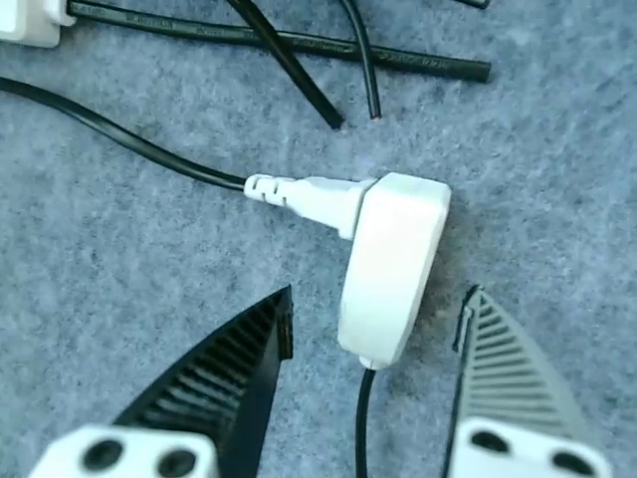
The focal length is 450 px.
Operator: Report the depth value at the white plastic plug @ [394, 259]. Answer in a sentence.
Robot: I'd say 4.8 in.
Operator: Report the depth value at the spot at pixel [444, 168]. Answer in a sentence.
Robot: I'd say 5.4 in.
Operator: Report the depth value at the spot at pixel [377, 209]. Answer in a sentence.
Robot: I'd say 4.7 in.
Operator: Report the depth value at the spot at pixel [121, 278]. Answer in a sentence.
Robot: I'd say 6.9 in.
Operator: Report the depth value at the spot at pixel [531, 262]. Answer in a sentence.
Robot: I'd say 5.4 in.
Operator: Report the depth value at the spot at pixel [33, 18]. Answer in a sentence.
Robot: I'd say 5.5 in.
